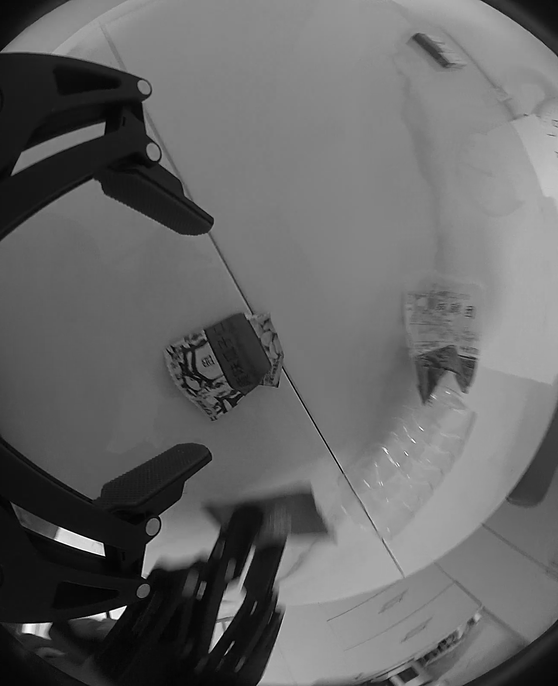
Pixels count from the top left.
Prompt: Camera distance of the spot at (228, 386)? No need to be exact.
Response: Around 14 cm.

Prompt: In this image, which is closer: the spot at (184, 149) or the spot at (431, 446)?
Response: The spot at (184, 149).

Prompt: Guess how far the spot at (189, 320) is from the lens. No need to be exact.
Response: Around 14 cm.

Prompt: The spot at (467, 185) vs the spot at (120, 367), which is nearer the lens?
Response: The spot at (120, 367).

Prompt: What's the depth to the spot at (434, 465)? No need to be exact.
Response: Around 22 cm.

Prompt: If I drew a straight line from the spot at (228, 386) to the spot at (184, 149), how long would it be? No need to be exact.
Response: Around 14 cm.

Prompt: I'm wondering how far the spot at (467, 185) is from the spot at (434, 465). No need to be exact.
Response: Around 30 cm.

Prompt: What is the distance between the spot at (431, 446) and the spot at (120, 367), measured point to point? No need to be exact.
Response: Around 27 cm.

